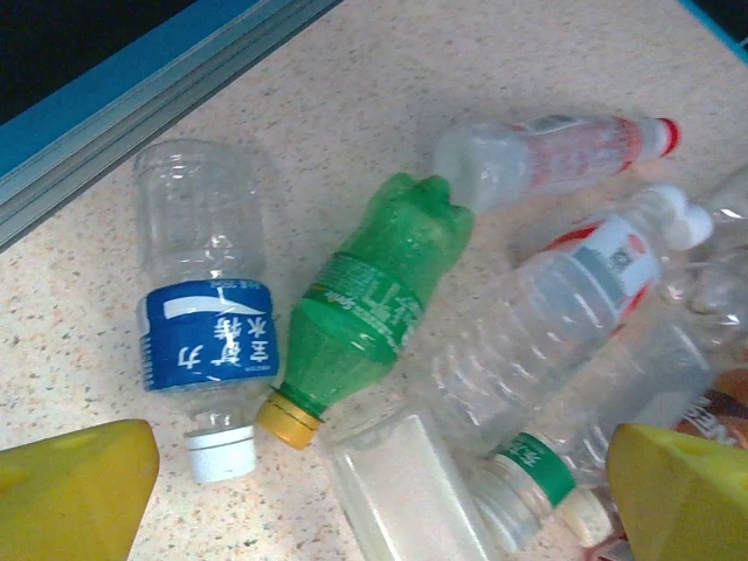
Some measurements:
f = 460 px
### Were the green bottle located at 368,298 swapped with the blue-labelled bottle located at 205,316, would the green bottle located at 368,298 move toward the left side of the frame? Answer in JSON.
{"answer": "yes"}

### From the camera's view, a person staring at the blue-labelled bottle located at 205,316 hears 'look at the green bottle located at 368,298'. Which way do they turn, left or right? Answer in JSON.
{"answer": "right"}

